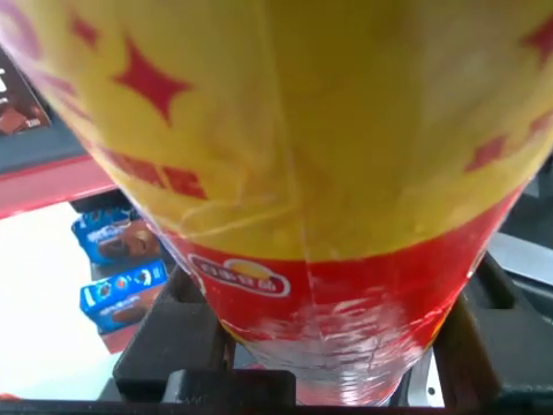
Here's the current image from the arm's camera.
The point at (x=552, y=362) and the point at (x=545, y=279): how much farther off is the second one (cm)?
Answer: 30.7 cm
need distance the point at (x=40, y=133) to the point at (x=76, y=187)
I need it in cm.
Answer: 5.9 cm
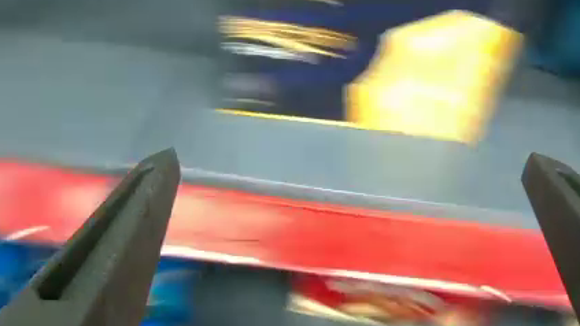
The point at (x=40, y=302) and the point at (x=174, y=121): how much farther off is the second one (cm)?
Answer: 24.7 cm
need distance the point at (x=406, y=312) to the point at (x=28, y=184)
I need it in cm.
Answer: 48.9 cm
